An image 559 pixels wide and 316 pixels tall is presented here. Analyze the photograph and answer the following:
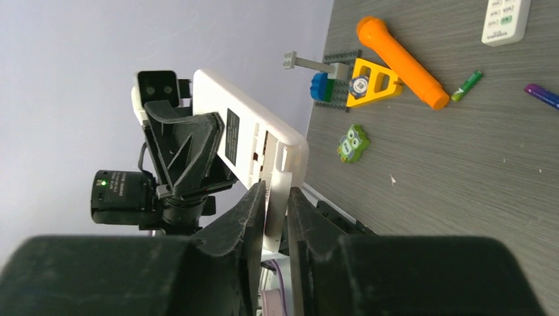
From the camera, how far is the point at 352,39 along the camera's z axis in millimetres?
605

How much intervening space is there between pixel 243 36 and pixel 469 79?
1.672 ft

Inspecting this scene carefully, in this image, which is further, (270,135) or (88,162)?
(88,162)

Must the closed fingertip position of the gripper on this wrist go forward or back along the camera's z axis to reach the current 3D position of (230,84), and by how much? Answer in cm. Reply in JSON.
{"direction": "forward", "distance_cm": 5.3}

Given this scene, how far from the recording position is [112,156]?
65.6 centimetres

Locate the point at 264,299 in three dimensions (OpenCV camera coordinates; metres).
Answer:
(-0.045, 0.387, 0.778)

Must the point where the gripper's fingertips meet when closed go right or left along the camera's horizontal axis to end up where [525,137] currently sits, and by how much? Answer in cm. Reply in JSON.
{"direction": "right", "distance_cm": 26.7}

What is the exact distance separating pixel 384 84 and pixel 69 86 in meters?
0.633

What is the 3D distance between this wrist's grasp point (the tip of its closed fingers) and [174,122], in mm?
132

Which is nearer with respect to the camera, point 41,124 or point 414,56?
point 414,56

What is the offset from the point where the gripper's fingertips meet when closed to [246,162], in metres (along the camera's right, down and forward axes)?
(-0.019, -0.014, 0.033)

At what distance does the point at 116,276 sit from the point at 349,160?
0.544 m

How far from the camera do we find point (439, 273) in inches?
1.26

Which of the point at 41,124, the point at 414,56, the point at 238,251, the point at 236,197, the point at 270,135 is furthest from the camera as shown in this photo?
the point at 236,197

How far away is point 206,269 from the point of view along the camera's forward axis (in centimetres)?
4.6

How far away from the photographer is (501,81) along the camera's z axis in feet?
1.086

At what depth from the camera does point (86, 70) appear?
59.4 centimetres

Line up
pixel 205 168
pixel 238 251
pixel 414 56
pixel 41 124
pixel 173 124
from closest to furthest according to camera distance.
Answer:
pixel 238 251 < pixel 205 168 < pixel 173 124 < pixel 414 56 < pixel 41 124

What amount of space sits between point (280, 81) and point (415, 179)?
1.492ft

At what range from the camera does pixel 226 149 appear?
202 mm

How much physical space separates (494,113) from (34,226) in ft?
2.911

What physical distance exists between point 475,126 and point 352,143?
21.9cm

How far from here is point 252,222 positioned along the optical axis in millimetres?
93

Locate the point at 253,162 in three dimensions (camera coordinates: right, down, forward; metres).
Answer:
(-0.017, 0.002, 0.176)

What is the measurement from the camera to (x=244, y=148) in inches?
7.12

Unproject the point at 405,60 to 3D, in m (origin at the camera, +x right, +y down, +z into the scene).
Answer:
(0.188, -0.150, 0.429)
